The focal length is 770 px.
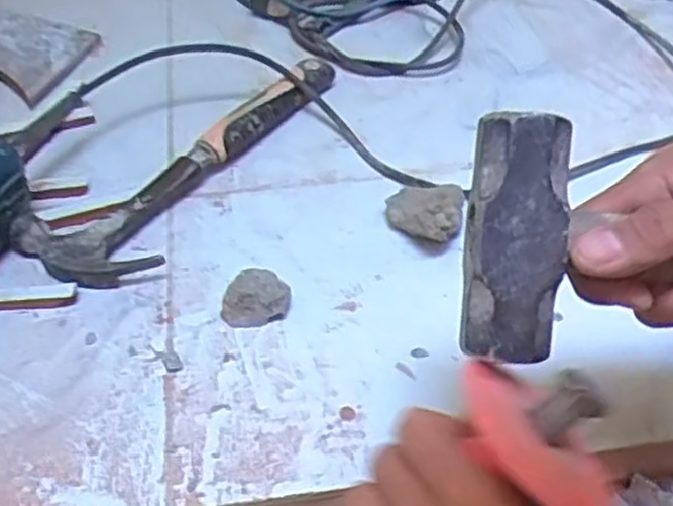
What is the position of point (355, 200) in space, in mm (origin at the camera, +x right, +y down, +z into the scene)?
(14, -39, 575)

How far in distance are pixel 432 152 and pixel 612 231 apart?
0.322 meters

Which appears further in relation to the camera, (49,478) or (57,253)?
(57,253)

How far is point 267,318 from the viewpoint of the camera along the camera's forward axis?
0.495 m

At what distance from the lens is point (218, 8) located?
75.1 centimetres

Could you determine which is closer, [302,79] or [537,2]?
[302,79]

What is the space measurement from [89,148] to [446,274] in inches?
11.40

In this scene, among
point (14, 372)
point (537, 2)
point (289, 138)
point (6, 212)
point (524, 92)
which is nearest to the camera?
point (14, 372)

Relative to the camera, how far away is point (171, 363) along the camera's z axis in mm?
477

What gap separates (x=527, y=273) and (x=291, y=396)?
0.654 feet

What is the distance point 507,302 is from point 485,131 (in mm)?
69

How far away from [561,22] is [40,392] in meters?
0.584

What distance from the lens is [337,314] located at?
1.649ft

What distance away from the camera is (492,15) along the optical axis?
774 millimetres

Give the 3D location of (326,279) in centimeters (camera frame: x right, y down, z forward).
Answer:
(-0.7, 1.8, 52.2)

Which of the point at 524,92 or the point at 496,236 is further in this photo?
the point at 524,92

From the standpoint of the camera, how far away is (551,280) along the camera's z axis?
31.0cm

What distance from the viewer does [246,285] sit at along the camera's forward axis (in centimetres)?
49.0

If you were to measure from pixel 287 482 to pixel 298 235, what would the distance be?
0.188 m

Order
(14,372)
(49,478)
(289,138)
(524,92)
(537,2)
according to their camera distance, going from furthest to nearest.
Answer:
(537,2) > (524,92) > (289,138) > (14,372) > (49,478)

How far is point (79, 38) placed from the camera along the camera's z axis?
2.280 feet

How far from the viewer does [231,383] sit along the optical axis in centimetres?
46.6

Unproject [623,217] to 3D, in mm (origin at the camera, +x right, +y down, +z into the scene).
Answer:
(120, -15, 320)
